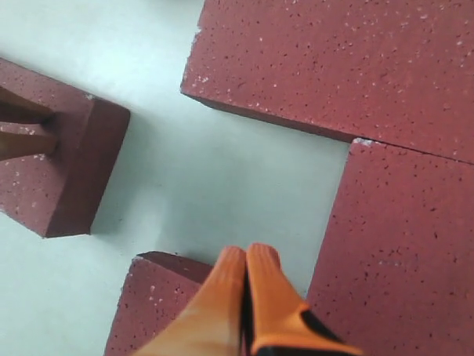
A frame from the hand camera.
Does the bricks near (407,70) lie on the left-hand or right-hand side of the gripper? Right
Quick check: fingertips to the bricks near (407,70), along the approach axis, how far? 0.124 meters
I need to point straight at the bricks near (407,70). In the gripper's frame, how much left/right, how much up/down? 0.092 meters right; 0.049 meters up
